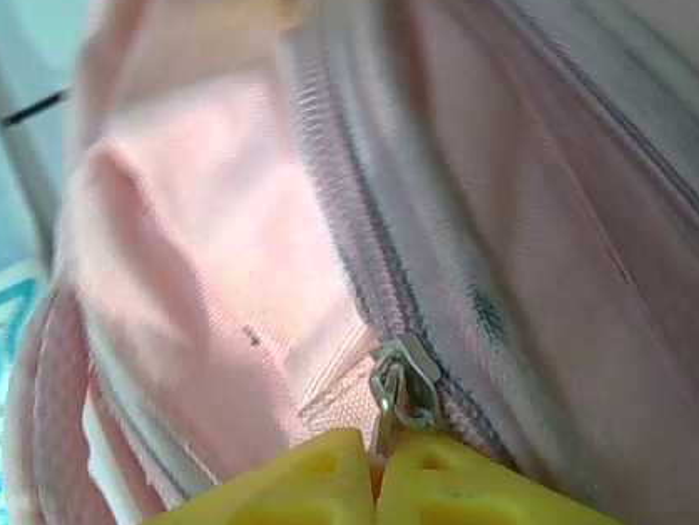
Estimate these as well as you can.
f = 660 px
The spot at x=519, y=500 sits 2.8 inches from the camera.
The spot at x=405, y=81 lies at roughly 3.8 inches from the camera.
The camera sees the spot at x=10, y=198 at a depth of 8.1 inches.
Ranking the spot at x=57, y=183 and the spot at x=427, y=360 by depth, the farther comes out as the spot at x=57, y=183.
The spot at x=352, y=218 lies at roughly 3.7 inches from the camera.
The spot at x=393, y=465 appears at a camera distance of 3.1 inches.
